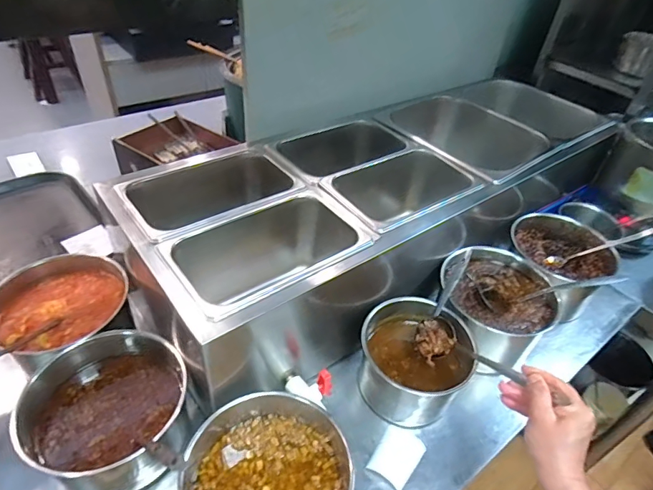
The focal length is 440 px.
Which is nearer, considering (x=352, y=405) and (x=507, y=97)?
(x=352, y=405)

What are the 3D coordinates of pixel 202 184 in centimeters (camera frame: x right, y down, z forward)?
(-19.8, -9.7, 71.5)

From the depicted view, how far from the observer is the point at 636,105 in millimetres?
1002

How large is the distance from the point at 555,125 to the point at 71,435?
1140mm

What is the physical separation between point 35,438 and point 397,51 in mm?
1389

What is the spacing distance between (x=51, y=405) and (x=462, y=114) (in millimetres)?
942

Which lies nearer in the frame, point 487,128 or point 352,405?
point 352,405

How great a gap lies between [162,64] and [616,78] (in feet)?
4.55

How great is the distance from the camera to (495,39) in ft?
3.99

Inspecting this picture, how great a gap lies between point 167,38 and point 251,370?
4.207ft

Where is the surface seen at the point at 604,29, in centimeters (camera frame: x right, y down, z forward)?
(77.2, -59.9, 120.2)

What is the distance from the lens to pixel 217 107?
1.06m

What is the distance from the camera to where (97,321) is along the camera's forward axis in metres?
0.65

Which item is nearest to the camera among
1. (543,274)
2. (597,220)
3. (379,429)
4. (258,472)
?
(258,472)

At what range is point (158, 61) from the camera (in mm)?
1552

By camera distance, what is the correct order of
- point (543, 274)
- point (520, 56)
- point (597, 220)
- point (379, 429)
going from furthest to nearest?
point (520, 56) → point (597, 220) → point (543, 274) → point (379, 429)

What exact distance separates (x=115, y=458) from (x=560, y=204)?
3.174ft

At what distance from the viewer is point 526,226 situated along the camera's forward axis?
0.89 metres

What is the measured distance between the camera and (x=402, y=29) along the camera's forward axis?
1399 millimetres

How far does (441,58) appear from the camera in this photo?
1373mm

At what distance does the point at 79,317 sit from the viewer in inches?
25.75

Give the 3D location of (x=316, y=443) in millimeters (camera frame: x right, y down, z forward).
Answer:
(-12, 252, 555)

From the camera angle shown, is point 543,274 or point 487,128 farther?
point 487,128
